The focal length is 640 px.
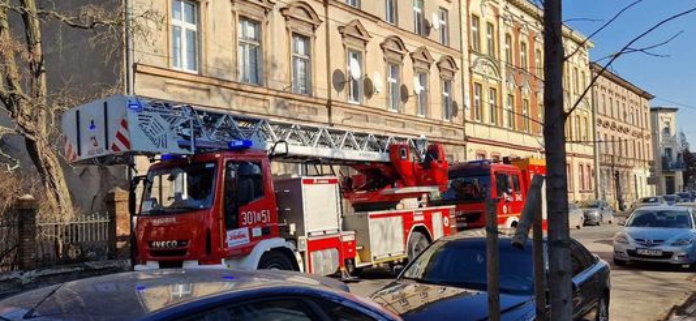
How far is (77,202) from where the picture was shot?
17.1 m

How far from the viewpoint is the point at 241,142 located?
9999mm

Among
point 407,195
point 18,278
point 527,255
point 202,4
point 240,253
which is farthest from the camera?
point 202,4

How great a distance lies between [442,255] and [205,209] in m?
3.68

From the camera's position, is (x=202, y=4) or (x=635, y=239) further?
(x=202, y=4)

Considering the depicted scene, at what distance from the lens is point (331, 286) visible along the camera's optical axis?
3.69 metres

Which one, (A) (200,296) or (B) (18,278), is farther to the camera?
(B) (18,278)

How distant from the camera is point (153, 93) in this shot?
16598 millimetres

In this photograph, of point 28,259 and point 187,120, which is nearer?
point 187,120

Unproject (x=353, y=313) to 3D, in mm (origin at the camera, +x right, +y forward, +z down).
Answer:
(32, 3542, 848)

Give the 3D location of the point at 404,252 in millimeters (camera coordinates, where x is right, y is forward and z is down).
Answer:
(1206, 13721, 1962)

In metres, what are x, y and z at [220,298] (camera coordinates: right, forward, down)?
(-0.58, 2.90, 0.63)

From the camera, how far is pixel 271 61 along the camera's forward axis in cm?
2064

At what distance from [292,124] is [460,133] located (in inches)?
848

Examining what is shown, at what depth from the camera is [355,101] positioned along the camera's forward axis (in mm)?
24444

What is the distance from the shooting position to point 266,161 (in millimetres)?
10418

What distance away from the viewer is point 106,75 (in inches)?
659

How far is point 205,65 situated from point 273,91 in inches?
110

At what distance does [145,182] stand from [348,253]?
4.00 metres

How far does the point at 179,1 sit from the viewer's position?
58.3 feet

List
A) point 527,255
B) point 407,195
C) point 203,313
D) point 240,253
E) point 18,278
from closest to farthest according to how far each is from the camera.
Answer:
1. point 203,313
2. point 527,255
3. point 240,253
4. point 18,278
5. point 407,195

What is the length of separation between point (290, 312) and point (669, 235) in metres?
14.3

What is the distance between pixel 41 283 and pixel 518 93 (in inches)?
1211
